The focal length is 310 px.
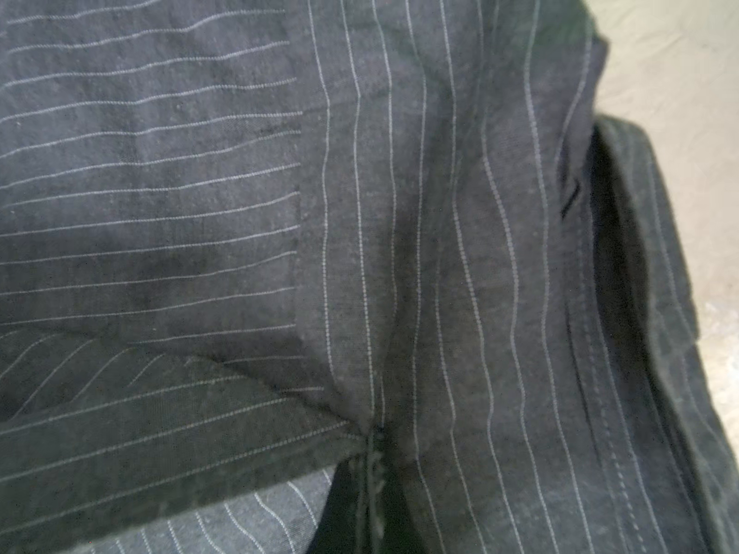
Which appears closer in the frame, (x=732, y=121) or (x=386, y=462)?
(x=386, y=462)

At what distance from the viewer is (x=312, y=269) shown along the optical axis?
109mm

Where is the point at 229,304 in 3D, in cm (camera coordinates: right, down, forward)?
(-5.2, 0.9, 11.5)

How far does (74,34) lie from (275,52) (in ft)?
0.285

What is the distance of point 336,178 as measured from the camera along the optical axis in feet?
0.346

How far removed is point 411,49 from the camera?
100 mm

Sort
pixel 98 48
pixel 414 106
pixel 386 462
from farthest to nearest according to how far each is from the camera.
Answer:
pixel 98 48 > pixel 414 106 > pixel 386 462

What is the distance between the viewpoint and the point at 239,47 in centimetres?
11.2

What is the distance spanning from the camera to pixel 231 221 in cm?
11.5

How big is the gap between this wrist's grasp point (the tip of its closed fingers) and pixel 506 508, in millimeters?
47

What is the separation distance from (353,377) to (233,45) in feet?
0.396

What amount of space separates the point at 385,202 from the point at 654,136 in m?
0.093

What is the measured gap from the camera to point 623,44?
4.11 inches

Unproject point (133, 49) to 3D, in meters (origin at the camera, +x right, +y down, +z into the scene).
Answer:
(-0.092, -0.084, 0.119)

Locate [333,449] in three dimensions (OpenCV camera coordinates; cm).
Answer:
(-1.1, 5.1, 9.9)

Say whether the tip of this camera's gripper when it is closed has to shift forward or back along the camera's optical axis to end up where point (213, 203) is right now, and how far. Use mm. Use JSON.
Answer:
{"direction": "forward", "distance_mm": 20}

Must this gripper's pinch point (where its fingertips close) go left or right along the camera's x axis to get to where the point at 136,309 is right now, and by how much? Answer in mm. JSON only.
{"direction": "left", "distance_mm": 90}

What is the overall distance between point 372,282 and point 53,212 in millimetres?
135

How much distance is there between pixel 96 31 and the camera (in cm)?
12.1

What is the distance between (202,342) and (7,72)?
0.133 m

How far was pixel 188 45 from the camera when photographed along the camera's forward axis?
4.55 inches

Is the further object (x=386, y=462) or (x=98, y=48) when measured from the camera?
(x=98, y=48)

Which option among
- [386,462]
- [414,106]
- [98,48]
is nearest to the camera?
[386,462]

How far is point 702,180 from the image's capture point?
105mm

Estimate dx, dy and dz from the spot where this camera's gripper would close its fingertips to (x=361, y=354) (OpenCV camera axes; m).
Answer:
(0.000, -0.025, 0.012)

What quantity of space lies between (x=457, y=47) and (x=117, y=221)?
13.7 centimetres
